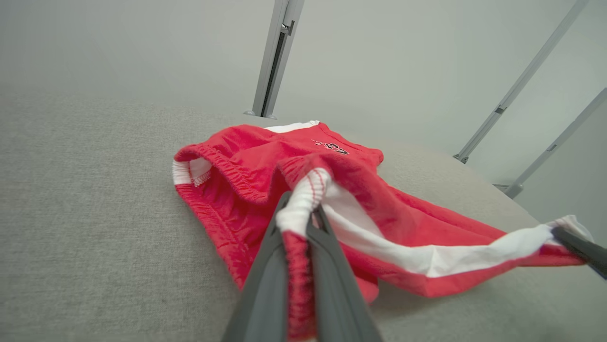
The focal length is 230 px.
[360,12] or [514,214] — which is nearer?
[514,214]

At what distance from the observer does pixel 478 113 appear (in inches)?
39.57

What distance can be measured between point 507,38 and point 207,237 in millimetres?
1156

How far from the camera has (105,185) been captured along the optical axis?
18.5 cm

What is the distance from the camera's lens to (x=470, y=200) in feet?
1.30

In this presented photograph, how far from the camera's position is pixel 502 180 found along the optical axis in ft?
4.51

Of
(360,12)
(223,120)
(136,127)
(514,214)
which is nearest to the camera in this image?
(136,127)

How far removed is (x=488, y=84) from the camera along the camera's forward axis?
910 mm

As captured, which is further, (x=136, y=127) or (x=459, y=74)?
(x=459, y=74)

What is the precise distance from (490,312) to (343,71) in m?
0.69

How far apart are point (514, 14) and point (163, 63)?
1.12 meters

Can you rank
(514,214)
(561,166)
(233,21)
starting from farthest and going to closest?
(561,166)
(233,21)
(514,214)

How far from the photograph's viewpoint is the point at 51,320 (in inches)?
4.44

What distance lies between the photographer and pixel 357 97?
0.79m

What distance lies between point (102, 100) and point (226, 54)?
15.27 inches

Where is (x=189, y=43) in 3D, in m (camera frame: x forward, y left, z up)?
(0.566, 0.280, 0.341)

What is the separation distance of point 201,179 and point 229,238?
71mm

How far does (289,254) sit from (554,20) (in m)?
1.34

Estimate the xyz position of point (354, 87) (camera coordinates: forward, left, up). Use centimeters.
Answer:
(76.7, -17.0, 31.3)

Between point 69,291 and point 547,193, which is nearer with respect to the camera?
point 69,291

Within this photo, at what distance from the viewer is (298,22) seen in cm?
60.1

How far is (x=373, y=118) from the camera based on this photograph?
2.863ft

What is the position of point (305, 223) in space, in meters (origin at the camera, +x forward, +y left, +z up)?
(0.081, -0.001, -0.015)
